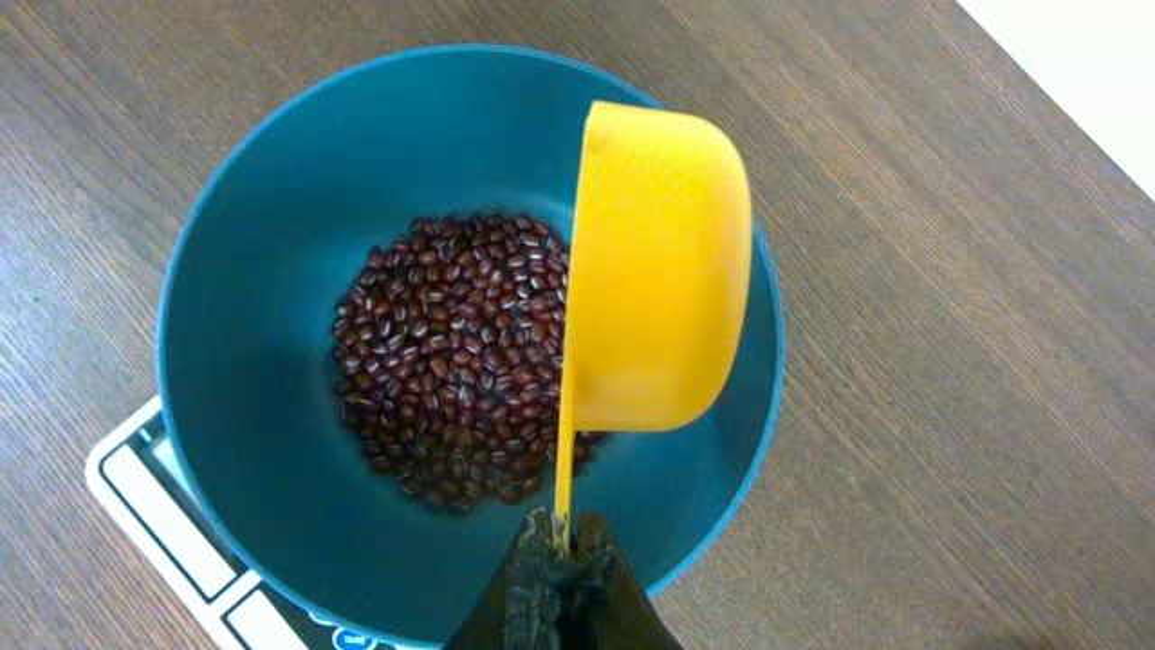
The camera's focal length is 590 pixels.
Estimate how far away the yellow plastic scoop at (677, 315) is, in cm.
9.5
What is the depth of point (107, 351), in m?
0.24
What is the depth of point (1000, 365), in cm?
29.8
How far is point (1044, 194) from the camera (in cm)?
32.3
